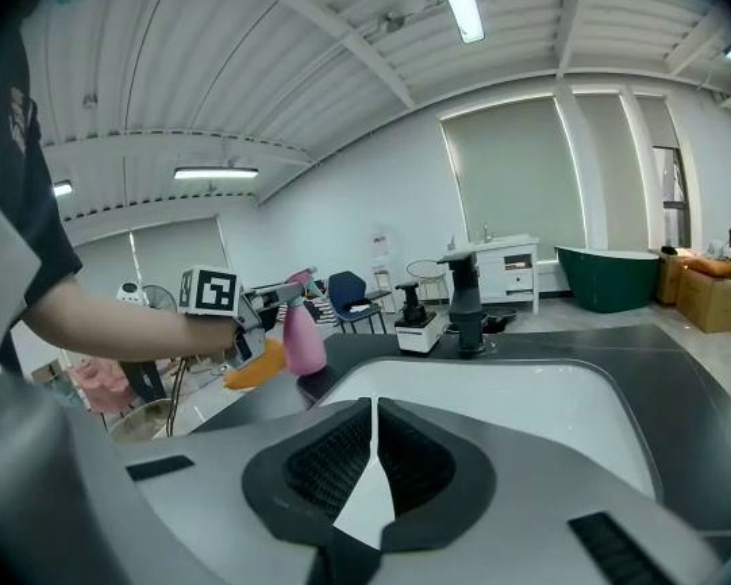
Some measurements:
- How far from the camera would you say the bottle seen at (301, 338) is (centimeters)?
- 39.8 centimeters.
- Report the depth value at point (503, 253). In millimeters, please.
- 1855 millimeters.
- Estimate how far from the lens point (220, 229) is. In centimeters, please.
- 369.3 centimeters.
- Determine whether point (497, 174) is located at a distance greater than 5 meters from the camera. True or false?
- False.
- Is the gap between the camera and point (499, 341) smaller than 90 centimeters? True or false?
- True.
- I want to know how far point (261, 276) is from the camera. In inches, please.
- 173.8 inches.
